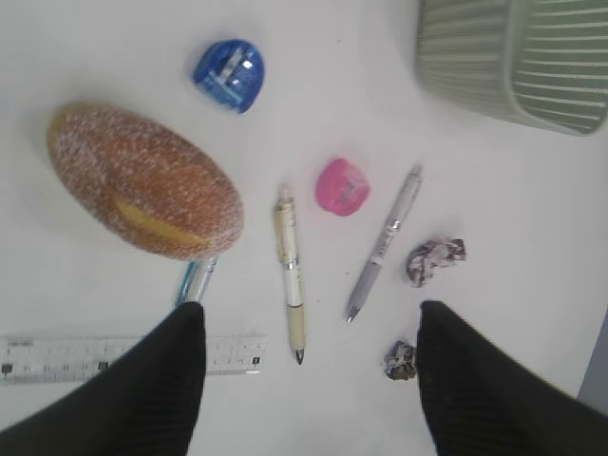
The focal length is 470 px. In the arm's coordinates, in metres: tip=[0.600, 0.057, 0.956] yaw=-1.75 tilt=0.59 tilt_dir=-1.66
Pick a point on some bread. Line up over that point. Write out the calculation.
Bread: at (145, 181)
Going straight down, the gripper lands at: (158, 205)
Gap right in the image ≈ -0.004 m
Gap up in the image ≈ 0.012 m
Image right, in the arm's axes = (cos(yaw), sin(yaw)) = (cos(-1.75), sin(-1.75)) = (-0.178, -0.984)
Image up, in the arm's axes = (-sin(yaw), cos(yaw)) = (0.984, -0.178)
Move = gap right × image right + gap up × image up = -0.004 × (-0.178, -0.984) + 0.012 × (0.984, -0.178) = (0.013, 0.002) m
New position = tip + move = (0.600, 0.057) + (0.013, 0.002) = (0.613, 0.059) m
Distance to move = √(0.013² + 0.002²) = 0.013 m
Already lined up (within 0.02 m)? 0.013 < 0.02, so yes
